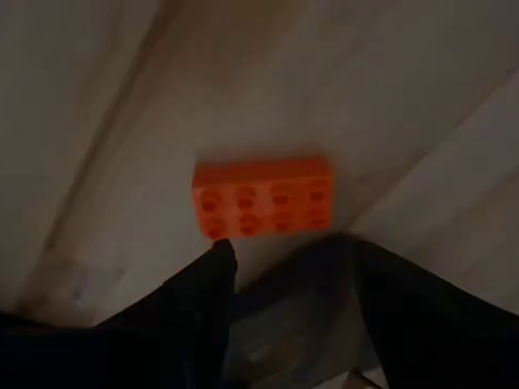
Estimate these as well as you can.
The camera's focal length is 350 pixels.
width check, the orange brick vs 0.048 m: is it wider
nope
